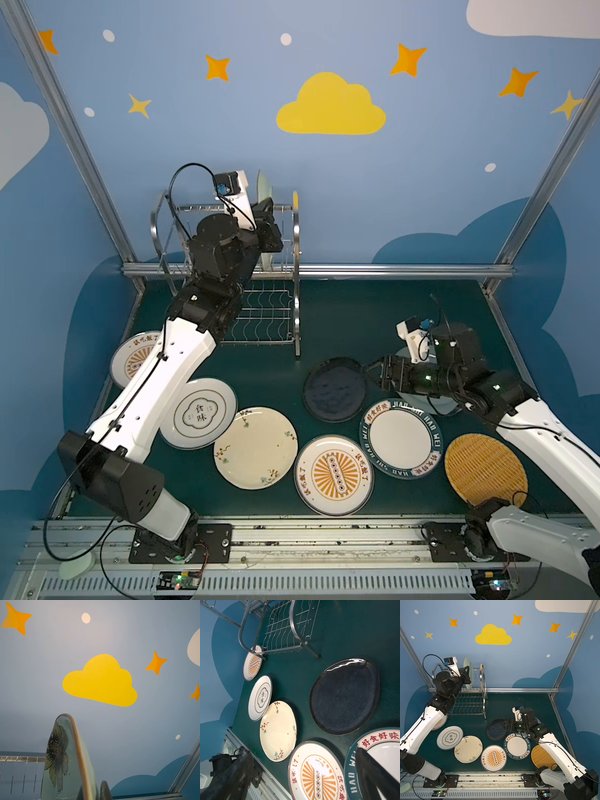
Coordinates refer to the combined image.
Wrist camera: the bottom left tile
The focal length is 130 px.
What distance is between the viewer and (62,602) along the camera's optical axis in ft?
1.033

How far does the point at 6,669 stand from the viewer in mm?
310

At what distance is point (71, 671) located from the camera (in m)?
0.365

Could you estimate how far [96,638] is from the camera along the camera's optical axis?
36.5 centimetres

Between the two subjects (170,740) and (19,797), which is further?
(170,740)

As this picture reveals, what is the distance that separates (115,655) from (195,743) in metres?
0.625

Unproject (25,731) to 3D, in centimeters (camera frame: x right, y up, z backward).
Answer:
(-22.1, -8.9, -36.8)

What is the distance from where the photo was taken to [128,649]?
0.407 m

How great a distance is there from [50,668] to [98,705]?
180 millimetres

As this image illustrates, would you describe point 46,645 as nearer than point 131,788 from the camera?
Yes

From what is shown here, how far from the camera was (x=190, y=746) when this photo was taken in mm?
684

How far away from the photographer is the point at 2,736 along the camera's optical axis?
1.144 feet

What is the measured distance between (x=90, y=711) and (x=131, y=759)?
0.304 metres

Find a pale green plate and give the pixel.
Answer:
(64, 766)

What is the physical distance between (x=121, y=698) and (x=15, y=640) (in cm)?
32.5

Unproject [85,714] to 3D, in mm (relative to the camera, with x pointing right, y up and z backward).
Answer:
(-50, -47, -421)

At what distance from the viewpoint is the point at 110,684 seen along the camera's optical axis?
42.0cm

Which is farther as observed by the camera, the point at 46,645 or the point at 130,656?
the point at 130,656
